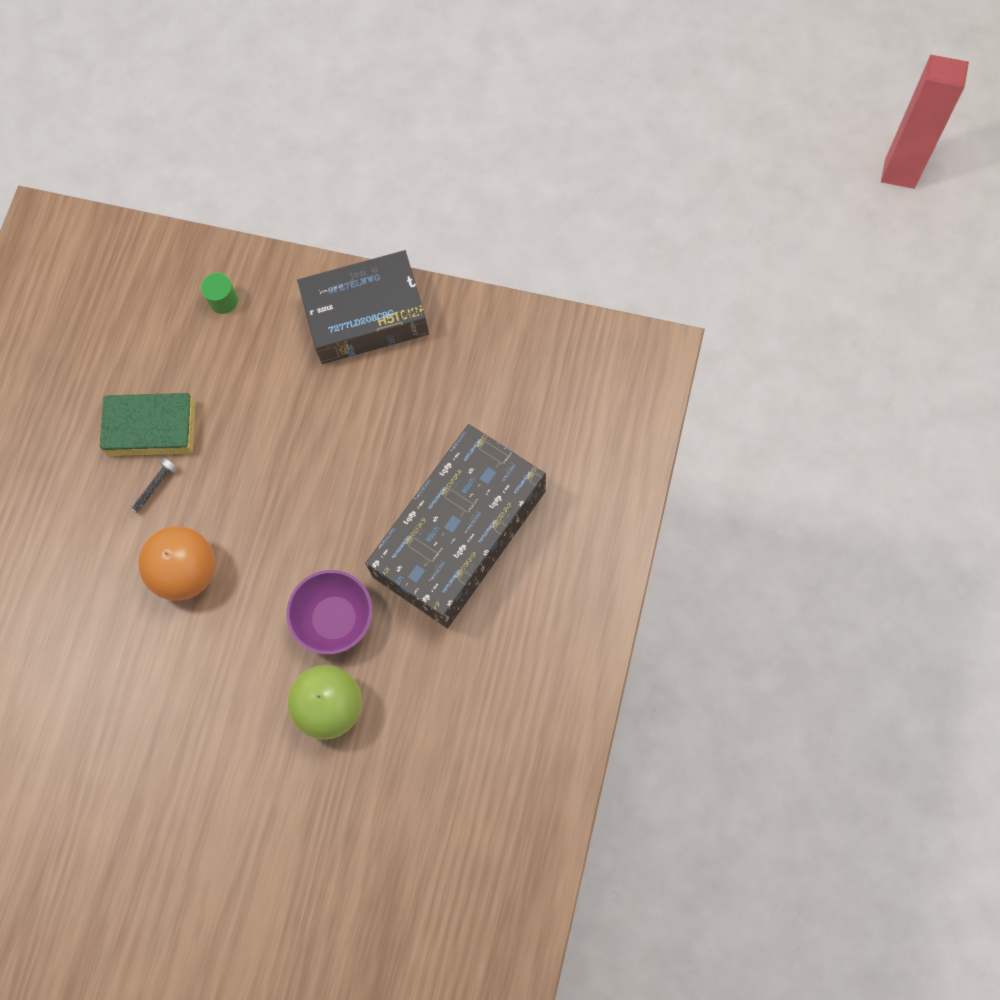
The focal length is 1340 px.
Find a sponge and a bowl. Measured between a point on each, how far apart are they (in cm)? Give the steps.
Sponge: at (147, 424), depth ≈ 139.0 cm
Bowl: at (329, 612), depth ≈ 134.5 cm
Gap in the image plane ≈ 27.2 cm
Depth gap = 139.0 - 134.5 = 4.5 cm
Straight-line distance = √(gap in the image plane² + depth gap²) = √(27.2² + 4.5²) = 27.6 cm
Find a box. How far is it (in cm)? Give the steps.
Pixel: (363, 307)
Opposite edges: (308, 322), (417, 292)
Span in pixels = √((417 - 308)² + (322 - 292)²) = 113 px
Real span ≈ 11.8 cm
Depth = focal length · real span / span in pixels = 1340 · 11.8 / 113 = 139.9 cm
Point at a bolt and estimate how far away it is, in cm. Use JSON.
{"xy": [154, 483], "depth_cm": 138.4}
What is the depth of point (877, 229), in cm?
244.3
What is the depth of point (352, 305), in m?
1.402
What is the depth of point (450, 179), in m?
2.509
